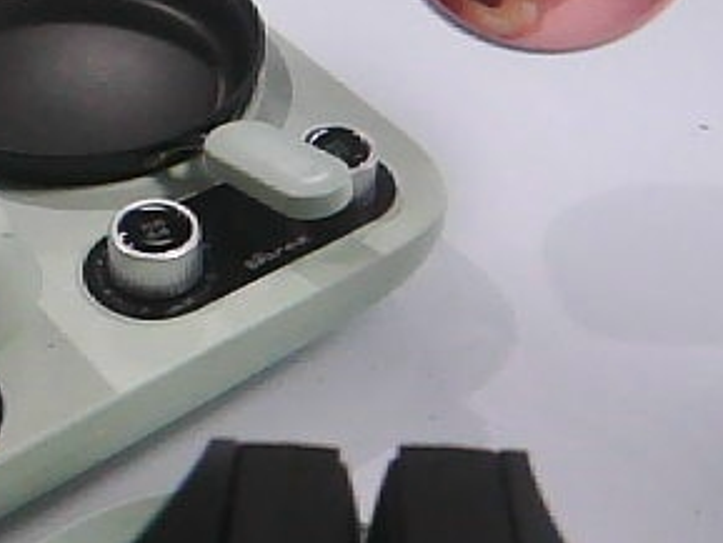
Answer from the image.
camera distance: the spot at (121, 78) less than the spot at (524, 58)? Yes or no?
Yes.
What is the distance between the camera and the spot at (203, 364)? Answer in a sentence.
The camera depth at the spot at (203, 364) is 0.430 metres.
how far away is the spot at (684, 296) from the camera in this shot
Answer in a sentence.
The camera sees the spot at (684, 296) at a depth of 0.556 metres.
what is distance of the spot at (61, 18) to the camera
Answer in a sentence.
The photo places the spot at (61, 18) at a depth of 0.560 metres.
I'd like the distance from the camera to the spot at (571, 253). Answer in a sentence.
The spot at (571, 253) has a depth from the camera of 0.568 metres.
